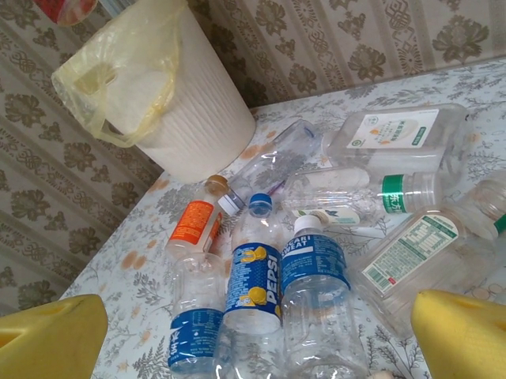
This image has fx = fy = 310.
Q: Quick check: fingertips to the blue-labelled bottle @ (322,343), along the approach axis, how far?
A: 88 millimetres
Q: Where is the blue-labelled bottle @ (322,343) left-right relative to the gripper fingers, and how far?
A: 49 millimetres to the right
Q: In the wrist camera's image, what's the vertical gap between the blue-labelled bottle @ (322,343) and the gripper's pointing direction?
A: 128 millimetres down
